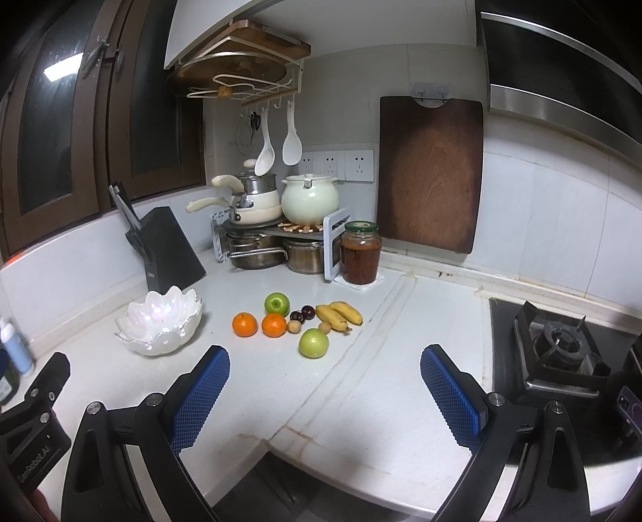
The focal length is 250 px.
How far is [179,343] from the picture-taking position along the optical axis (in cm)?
37.4

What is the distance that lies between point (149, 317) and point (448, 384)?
0.56 m

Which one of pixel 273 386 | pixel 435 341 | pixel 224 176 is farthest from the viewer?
pixel 224 176

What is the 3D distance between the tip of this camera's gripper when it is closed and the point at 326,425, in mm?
209

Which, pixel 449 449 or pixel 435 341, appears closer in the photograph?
pixel 449 449

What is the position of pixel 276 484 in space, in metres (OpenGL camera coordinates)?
(-0.066, -0.283, -0.242)

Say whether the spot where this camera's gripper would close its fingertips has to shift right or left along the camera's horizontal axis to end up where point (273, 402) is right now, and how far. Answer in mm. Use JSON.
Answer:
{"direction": "left", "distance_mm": 72}

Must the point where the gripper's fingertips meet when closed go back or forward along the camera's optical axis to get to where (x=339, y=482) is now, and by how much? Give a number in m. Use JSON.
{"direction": "forward", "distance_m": 0.071}

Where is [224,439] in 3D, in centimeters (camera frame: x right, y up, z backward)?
(-12.7, -20.6, -24.3)

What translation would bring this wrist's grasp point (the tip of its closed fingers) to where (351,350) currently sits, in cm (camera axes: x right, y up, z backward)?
(4.4, -9.0, -27.3)

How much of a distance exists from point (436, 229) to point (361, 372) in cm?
40.6

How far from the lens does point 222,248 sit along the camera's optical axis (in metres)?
0.75

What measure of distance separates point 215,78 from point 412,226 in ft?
1.98

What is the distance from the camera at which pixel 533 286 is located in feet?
1.58

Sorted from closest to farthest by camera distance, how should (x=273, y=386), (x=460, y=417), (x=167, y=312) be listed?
(x=460, y=417) < (x=273, y=386) < (x=167, y=312)

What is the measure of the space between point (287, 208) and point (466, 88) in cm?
56.8

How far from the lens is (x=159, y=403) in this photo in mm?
63

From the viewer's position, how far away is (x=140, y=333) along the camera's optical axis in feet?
1.29

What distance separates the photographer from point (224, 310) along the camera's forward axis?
0.52 metres

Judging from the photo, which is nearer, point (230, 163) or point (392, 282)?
point (392, 282)

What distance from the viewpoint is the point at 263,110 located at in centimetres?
58.8

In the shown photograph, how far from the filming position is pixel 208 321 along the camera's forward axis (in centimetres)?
47.7

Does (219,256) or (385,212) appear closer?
(385,212)

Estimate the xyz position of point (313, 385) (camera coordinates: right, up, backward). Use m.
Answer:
(-0.017, -0.159, -0.335)

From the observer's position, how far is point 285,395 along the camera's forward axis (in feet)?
1.04

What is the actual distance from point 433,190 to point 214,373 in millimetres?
596

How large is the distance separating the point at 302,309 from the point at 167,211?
412 millimetres
